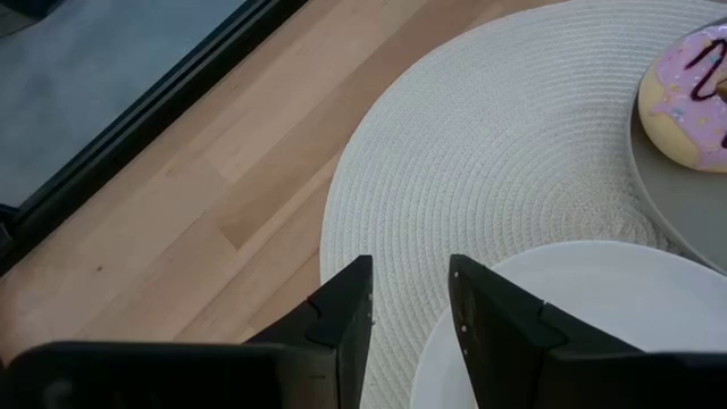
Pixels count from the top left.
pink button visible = no
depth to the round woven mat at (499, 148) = 25.5 cm
